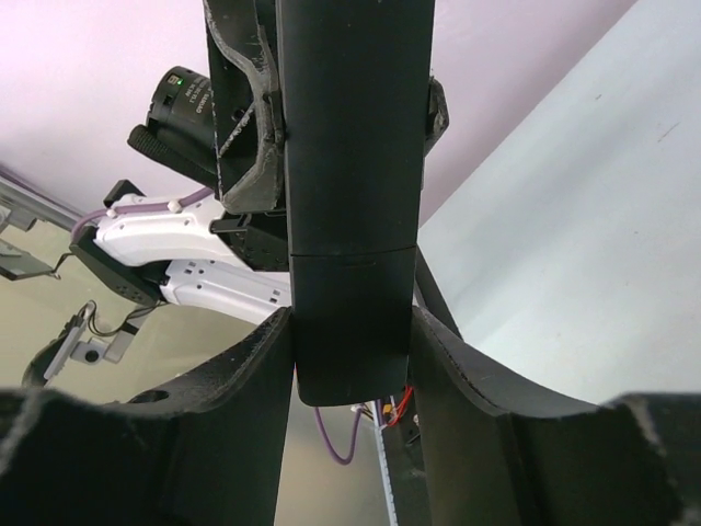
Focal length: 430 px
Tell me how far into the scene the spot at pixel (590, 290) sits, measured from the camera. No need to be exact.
Maybe 42 cm.
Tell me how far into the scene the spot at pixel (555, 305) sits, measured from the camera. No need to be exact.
Maybe 45 cm.
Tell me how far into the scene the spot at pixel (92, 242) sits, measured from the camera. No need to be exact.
Maybe 46 cm.
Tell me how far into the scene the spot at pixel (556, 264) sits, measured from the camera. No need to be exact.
Maybe 48 cm.
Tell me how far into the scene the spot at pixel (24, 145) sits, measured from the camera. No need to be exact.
Maybe 68 cm.
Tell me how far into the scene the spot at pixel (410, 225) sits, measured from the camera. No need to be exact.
Maybe 12 cm.
